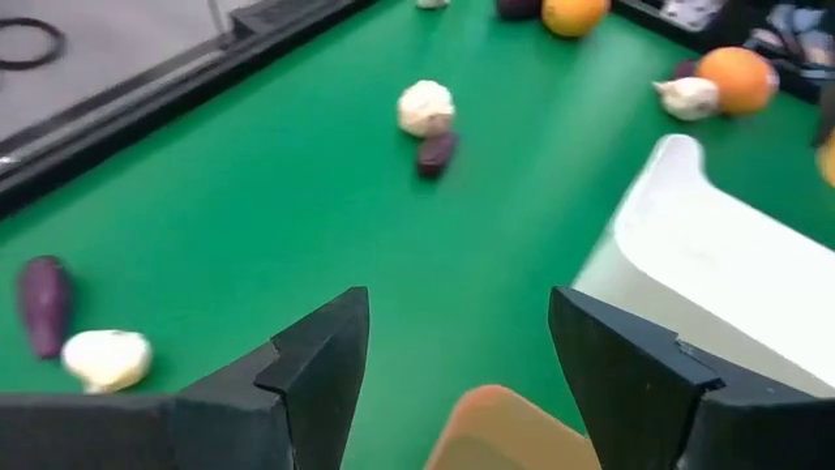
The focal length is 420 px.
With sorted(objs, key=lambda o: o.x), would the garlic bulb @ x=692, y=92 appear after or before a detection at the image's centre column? After
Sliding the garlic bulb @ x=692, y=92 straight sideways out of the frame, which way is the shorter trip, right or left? Right
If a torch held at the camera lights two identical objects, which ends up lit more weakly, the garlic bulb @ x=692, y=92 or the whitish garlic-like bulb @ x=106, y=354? The garlic bulb
